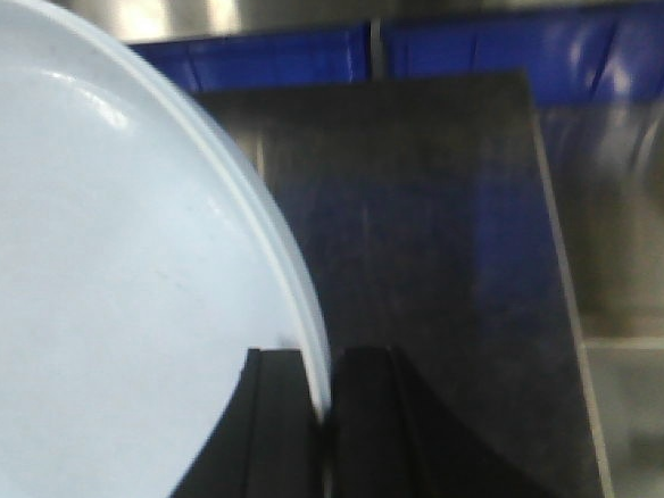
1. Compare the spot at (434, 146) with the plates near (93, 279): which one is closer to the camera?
plates near (93, 279)
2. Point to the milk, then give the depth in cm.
No milk in this image
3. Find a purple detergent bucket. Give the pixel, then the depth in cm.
Can't see any purple detergent bucket
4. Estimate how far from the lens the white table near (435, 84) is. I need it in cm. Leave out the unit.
Not found
